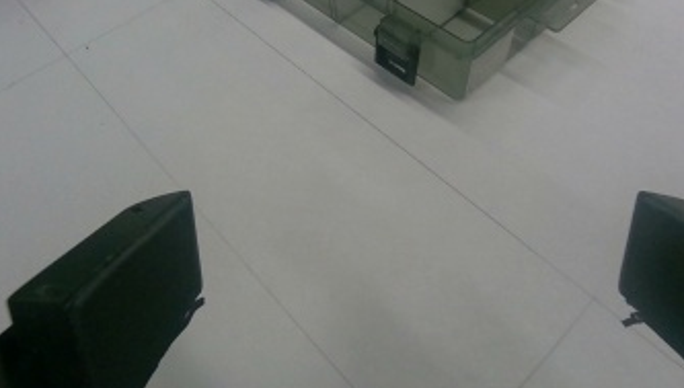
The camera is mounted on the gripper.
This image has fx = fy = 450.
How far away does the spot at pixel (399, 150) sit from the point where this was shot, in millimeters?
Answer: 220 mm
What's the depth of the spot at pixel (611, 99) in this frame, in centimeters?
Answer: 22.4 cm
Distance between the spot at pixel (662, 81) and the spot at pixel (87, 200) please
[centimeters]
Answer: 30.2 cm
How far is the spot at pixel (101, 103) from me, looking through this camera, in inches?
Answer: 10.1 in
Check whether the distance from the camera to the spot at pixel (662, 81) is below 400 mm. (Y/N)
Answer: Y
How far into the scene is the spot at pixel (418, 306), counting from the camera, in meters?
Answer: 0.181 m
